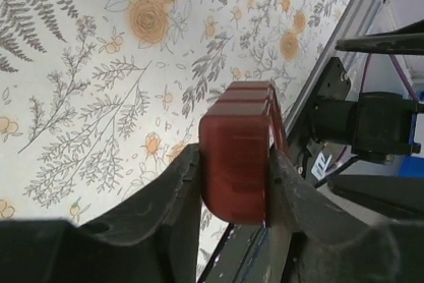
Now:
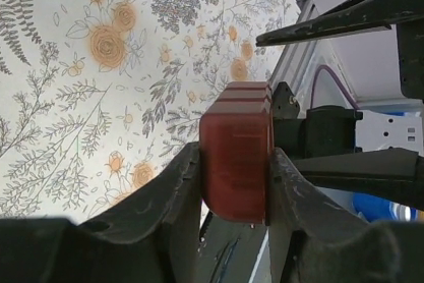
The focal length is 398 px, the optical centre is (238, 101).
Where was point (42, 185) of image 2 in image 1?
[76, 168]
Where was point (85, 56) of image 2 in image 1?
[125, 31]
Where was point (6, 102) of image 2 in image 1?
[40, 82]
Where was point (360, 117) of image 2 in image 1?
[422, 110]
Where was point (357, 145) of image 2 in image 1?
[415, 140]
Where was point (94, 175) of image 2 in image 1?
[129, 157]
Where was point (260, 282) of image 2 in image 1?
hidden
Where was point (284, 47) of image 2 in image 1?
[340, 18]
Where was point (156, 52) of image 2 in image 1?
[200, 25]
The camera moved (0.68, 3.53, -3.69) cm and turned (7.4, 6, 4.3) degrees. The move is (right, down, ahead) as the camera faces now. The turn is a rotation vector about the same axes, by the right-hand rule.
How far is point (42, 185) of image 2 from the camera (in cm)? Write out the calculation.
Same point in image 1: (76, 168)
Lens distortion: small
With the camera's turn undone = (76, 168) rotated by (-7.4, -6, -4.3) degrees = (27, 242)
Disparity in y = 242 - 185 = 57 px
Pixels from centre = 242 - 101 = 141 px
Depth = (focal length × move down - pixels from centre × move ahead) / disparity = (398 × 3.53 - 141 × (-3.69)) / 57 = (1404.94 - (-520.29)) / 57 = 1925.23 / 57 = 33.8 cm
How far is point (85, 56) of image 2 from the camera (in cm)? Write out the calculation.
Same point in image 1: (125, 31)
Lens distortion: small
With the camera's turn undone = (125, 31) rotated by (-7.4, -6, -4.3) degrees = (77, 92)
Disparity in y = 92 - 56 = 36 px
Pixels from centre = 92 - 101 = -9 px
Depth = (focal length × move down - pixels from centre × move ahead) / disparity = (398 × 3.53 - (-9) × (-3.69)) / 36 = (1404.94 - 33.21) / 36 = 1371.73 / 36 = 38.1 cm
